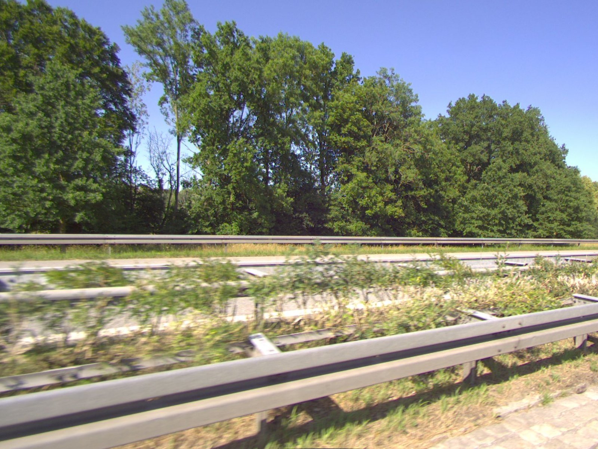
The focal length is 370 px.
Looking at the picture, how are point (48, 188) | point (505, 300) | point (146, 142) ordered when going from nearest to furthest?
point (505, 300)
point (48, 188)
point (146, 142)

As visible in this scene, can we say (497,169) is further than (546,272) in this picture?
Yes

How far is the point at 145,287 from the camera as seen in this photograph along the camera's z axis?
2.77 metres

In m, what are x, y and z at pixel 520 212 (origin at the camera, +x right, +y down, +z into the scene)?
(33.47, -1.71, 53.41)

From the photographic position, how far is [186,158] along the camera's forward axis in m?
40.0

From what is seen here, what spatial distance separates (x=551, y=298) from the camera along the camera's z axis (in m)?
3.55

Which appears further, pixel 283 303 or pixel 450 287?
pixel 450 287

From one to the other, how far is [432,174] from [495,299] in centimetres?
5238

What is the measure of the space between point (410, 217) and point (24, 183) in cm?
4807

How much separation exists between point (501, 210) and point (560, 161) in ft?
107

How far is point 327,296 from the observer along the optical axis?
3370 millimetres

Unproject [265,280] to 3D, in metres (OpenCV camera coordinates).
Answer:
(-0.27, 0.43, 3.00)

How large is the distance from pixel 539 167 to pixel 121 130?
56.0m

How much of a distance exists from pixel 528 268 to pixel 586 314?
1274 mm

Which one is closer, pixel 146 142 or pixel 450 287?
pixel 450 287

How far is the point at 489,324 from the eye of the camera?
2809 millimetres

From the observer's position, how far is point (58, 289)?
2642mm

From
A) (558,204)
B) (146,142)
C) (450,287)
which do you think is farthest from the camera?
(558,204)

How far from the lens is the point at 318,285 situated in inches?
127

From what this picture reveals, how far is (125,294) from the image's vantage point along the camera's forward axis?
10.2ft

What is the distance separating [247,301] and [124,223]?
37.9 meters

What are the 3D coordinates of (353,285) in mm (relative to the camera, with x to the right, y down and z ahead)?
(495, 533, 3331)

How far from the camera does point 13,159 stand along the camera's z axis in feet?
70.7
